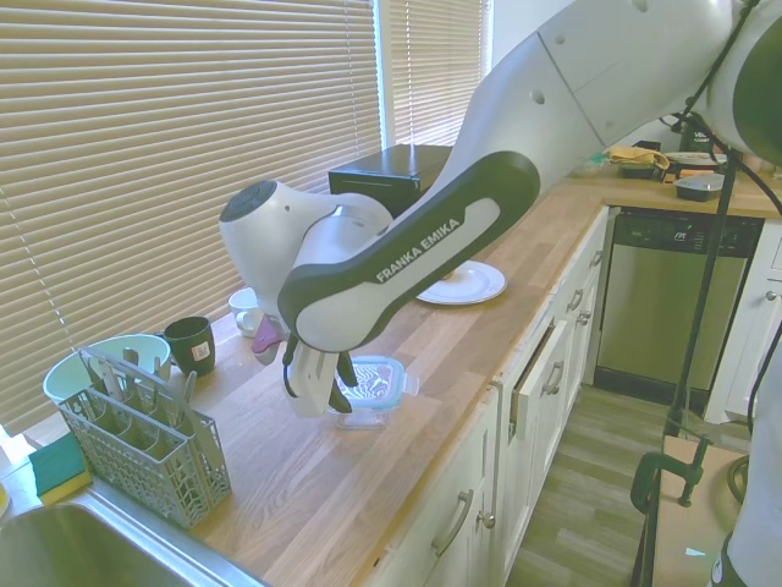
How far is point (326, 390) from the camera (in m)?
0.60
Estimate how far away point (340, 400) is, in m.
0.68
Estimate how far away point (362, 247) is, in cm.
45.8
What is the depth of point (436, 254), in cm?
39.8
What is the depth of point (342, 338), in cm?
43.8
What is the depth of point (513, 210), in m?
0.38
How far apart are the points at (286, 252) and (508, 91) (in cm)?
26.2
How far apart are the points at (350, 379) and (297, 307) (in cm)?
31.3
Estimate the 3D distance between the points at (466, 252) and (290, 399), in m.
0.29
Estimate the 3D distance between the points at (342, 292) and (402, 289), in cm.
5.1
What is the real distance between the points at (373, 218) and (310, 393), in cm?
21.4
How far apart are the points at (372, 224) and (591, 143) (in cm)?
21.3
